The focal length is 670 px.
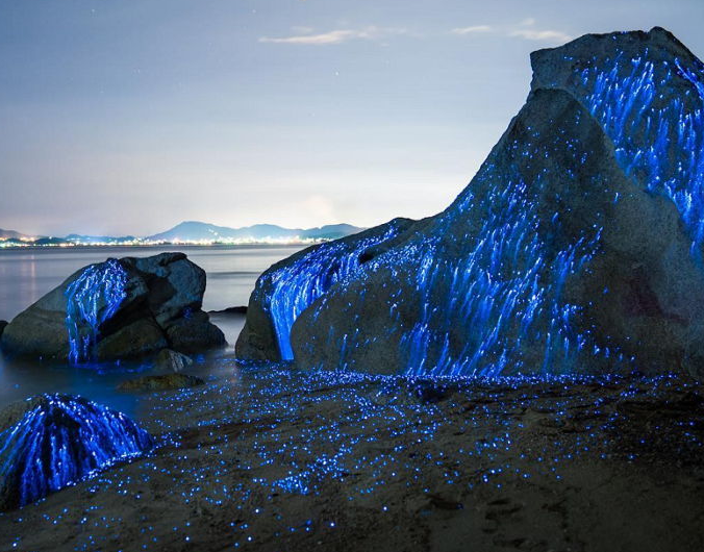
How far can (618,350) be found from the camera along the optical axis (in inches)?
219

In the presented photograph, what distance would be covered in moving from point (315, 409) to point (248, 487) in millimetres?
1675

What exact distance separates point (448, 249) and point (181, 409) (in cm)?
300

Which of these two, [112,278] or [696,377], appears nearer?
[696,377]

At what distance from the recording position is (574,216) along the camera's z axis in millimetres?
6183

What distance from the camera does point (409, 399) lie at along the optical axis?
493 cm

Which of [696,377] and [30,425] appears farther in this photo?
[696,377]

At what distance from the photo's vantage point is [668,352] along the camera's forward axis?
5330 mm

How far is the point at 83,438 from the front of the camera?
4.22 meters

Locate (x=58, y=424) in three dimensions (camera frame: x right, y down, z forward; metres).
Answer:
(-1.85, 0.94, 4.23)

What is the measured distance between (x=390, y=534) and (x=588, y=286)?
371 centimetres

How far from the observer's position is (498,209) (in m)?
6.66

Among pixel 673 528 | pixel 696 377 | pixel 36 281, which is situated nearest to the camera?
pixel 673 528

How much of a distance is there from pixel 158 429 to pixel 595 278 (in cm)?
386

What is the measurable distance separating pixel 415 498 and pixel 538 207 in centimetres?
393

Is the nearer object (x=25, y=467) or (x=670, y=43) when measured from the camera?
(x=25, y=467)

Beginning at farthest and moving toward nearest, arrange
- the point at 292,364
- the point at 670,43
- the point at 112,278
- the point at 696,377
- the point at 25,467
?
the point at 112,278
the point at 292,364
the point at 670,43
the point at 696,377
the point at 25,467

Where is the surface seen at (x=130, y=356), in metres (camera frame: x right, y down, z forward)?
(-3.21, 1.17, 9.73)

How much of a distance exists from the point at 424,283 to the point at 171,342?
5205 millimetres

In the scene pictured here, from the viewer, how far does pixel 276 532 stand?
2.98 m

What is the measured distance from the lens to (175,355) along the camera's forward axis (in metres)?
8.66

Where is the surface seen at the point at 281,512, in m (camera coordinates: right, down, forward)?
(-0.34, 1.14, 3.21)

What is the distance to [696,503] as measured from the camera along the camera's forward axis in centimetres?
271
